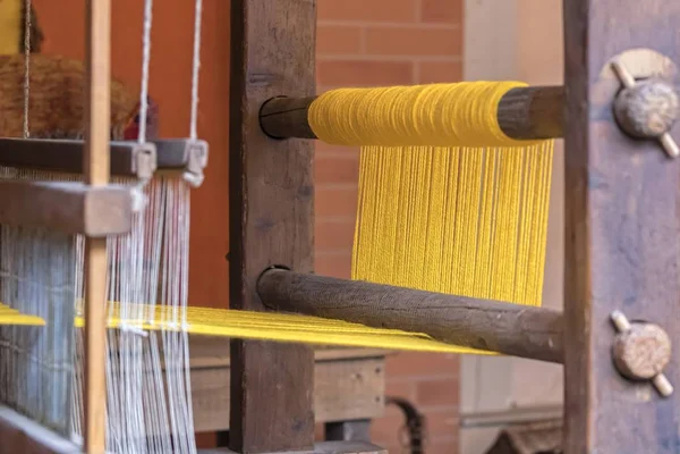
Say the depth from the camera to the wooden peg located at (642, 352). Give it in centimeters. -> Maybe 287.8 cm.
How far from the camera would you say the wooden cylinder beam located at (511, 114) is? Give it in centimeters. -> Roughly 303.3 cm.
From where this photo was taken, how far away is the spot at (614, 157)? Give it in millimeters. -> About 2878 mm.
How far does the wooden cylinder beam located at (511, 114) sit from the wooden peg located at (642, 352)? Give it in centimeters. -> approx 43.3 cm
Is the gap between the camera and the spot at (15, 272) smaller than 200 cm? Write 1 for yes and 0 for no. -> 0
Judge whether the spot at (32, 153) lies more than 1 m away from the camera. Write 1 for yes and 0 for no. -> 1
